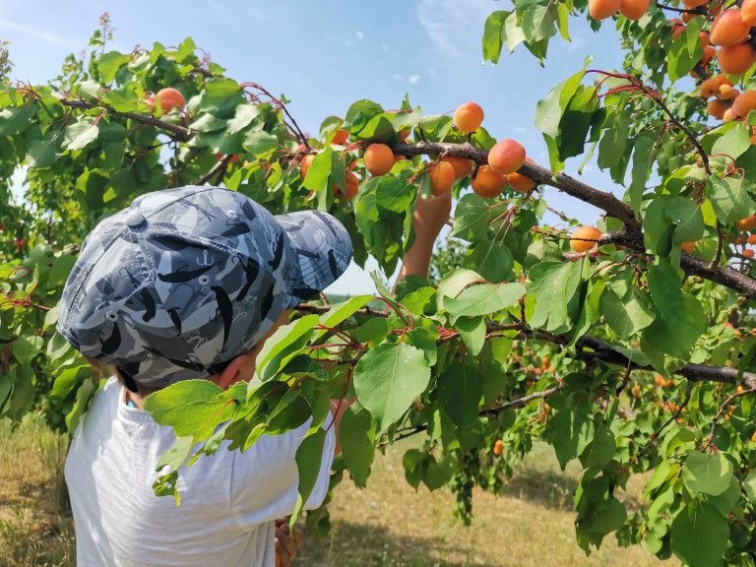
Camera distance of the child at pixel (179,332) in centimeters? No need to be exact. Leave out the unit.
68
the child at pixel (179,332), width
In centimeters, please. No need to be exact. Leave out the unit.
25
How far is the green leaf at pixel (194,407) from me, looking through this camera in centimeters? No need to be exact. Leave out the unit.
52
